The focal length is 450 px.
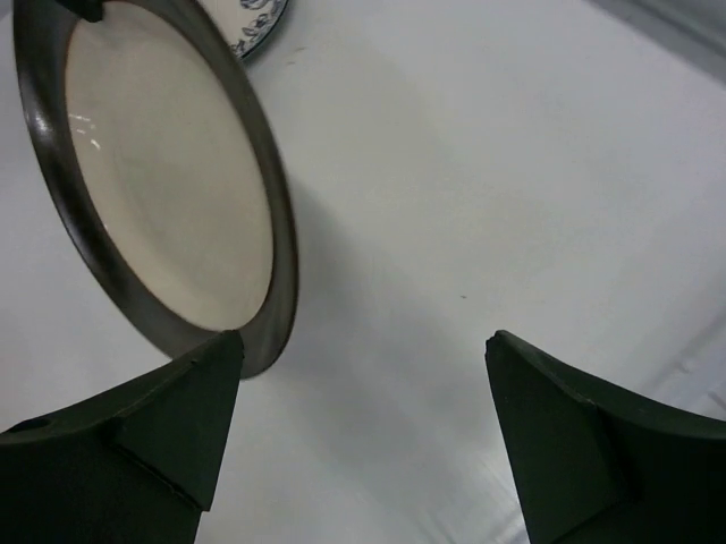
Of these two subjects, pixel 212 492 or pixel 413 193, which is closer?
pixel 212 492

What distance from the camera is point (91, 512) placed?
0.226 feet

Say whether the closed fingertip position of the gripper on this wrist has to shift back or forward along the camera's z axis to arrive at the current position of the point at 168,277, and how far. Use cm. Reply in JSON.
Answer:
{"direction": "forward", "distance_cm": 11.9}

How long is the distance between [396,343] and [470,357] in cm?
5.8

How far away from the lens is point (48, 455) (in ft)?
0.196

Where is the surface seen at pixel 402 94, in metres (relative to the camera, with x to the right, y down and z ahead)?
(0.029, -0.170, 0.414)

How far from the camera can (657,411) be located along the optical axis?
80 millimetres

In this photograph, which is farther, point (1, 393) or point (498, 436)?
point (1, 393)

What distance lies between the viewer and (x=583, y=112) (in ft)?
1.237

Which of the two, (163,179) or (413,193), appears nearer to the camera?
(163,179)

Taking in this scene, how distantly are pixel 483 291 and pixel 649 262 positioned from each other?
0.125 m

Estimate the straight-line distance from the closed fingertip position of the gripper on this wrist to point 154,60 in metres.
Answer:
0.165

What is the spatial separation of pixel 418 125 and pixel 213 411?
0.342 meters

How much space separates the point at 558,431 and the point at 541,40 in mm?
414

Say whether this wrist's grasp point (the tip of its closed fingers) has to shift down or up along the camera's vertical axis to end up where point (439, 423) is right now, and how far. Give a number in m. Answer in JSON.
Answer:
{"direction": "down", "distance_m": 0.087}

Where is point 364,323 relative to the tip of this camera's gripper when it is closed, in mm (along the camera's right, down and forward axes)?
(-3, 16, 213)

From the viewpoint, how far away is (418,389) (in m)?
0.341

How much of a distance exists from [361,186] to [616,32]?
26.5cm

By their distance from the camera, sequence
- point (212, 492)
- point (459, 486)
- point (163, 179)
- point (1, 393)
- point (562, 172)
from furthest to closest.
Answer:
point (1, 393) → point (562, 172) → point (459, 486) → point (163, 179) → point (212, 492)

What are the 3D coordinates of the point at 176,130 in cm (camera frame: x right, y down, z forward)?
(-9.7, -7.3, 22.0)

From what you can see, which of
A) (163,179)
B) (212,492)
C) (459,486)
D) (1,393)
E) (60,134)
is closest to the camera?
(212,492)

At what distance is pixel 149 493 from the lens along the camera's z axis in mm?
87

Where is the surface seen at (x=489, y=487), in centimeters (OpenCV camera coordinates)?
(8.4, 14.9, 31.4)

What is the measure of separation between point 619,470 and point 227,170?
0.625 ft

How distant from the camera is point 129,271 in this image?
282 millimetres

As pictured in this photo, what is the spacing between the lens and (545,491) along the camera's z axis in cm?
10.2

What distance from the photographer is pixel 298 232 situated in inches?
15.55
